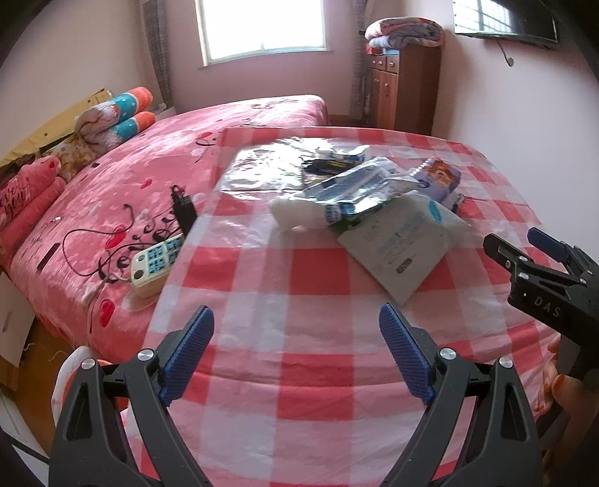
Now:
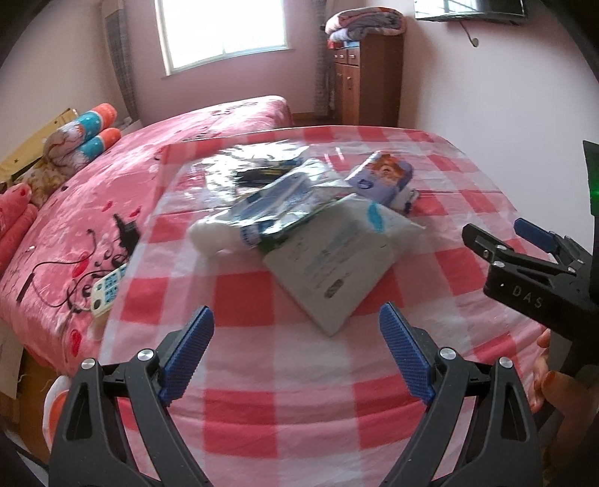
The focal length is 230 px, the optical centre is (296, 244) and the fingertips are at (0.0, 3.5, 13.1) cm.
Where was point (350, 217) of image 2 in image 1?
[416, 208]
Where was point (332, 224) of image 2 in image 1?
[401, 213]
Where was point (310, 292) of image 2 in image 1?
[383, 268]
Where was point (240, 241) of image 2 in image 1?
[322, 218]
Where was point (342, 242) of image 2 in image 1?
[410, 228]
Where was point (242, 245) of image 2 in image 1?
[323, 222]
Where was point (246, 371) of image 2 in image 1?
[325, 335]
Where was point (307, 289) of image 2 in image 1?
[381, 265]
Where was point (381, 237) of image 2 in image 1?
[440, 227]
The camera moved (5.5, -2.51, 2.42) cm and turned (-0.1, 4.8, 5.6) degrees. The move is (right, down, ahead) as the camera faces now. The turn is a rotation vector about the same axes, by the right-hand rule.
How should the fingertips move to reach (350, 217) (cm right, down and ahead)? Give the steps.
In image 1: (416, 208)
Lens distortion: too large to triangulate
Depth by eye ≈ 20.5 cm
Right of the camera ≈ 5.0 cm
Down from the camera ≈ -2.5 cm
From the fingertips = (right, down, depth) - fingertips = (5.0, -2.5, 20.5) - (0.0, 3.5, 13.1) = (5.0, -6.0, 7.4) cm
Would the fingertips close on that exact spot? no
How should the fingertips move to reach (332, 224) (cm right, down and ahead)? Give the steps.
In image 1: (401, 213)
Lens distortion: too large to triangulate
Depth by eye ≈ 20.4 cm
Right of the camera = (x - centre x) * depth / focal length = (332 - 296) * 20.4 / 230 = 3.2 cm
Down from the camera = (y - centre y) * depth / focal length = (224 - 244) * 20.4 / 230 = -1.8 cm
From the fingertips = (right, down, depth) - fingertips = (3.2, -1.8, 20.4) - (0.0, 3.5, 13.1) = (3.2, -5.3, 7.3) cm
Would the fingertips close on that exact spot? no
